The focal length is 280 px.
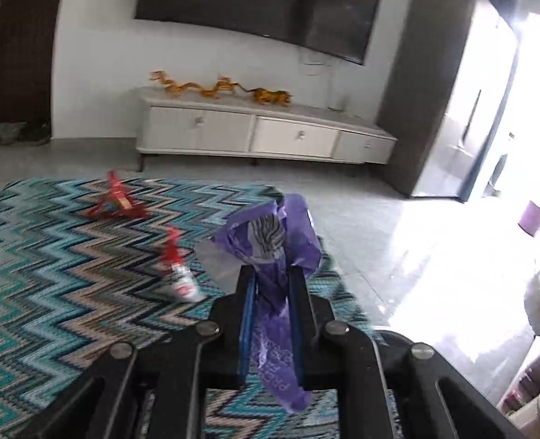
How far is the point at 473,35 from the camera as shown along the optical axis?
127.4cm

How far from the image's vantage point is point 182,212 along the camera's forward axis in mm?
453

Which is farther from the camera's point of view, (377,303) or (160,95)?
(160,95)

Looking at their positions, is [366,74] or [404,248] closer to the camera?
[404,248]

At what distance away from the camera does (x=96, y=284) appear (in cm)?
29.3

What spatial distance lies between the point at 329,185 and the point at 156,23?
149.0 centimetres

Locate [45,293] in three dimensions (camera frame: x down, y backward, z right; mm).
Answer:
(96, -253, -269)

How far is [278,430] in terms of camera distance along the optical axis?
0.696 feet

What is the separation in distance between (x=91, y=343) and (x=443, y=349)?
1.162 m

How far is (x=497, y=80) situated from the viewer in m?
1.615

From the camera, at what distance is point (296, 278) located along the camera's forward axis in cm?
10.2

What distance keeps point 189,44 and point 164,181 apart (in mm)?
1274

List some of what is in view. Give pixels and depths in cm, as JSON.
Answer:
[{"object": "purple wrapper", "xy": [269, 239], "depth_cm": 10.9}, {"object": "rug", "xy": [46, 281], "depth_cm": 26.6}]

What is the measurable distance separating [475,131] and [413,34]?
974 millimetres

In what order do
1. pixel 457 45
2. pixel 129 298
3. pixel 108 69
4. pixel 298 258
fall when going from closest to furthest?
pixel 298 258 < pixel 129 298 < pixel 108 69 < pixel 457 45

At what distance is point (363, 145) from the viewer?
6.326 feet

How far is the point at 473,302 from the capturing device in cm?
116.1

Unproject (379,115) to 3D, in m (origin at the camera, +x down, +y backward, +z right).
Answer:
(-0.872, -2.176, 0.943)
